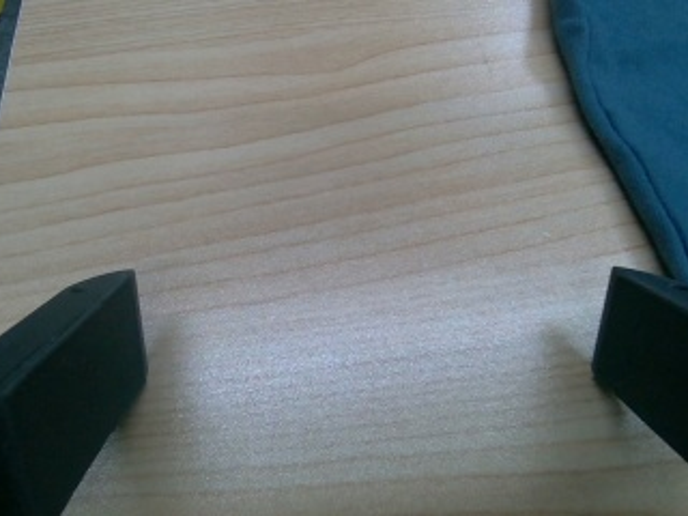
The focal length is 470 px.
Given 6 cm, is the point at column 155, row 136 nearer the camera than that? no
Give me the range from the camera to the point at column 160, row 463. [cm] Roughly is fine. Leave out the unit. 9
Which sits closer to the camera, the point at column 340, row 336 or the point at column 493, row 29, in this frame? point at column 340, row 336
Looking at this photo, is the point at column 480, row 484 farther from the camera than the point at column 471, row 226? no
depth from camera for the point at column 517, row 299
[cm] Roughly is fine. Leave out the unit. 11
